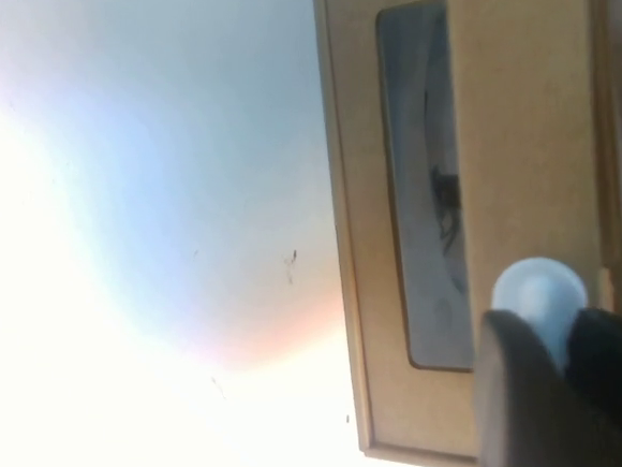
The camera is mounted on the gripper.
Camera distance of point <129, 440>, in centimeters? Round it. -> Depth: 21 centimeters.
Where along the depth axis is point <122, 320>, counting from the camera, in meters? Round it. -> Its depth is about 0.21 meters.
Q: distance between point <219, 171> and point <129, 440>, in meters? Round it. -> Just about 0.10 meters.
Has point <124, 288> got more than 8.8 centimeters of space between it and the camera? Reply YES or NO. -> YES
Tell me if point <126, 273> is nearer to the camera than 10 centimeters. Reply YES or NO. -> NO
